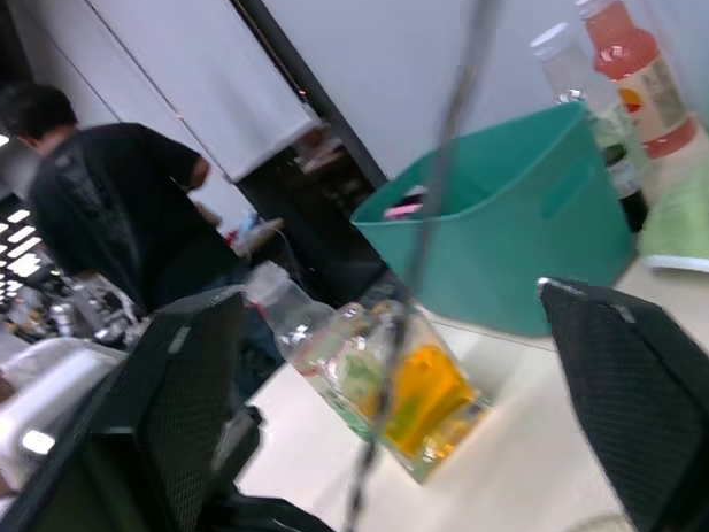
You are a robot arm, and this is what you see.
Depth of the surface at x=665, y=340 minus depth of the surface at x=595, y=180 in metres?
-0.308 m.

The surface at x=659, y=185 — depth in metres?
Its depth is about 0.474 m.

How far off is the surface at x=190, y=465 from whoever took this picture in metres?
The surface at x=190, y=465 sits about 0.072 m away.

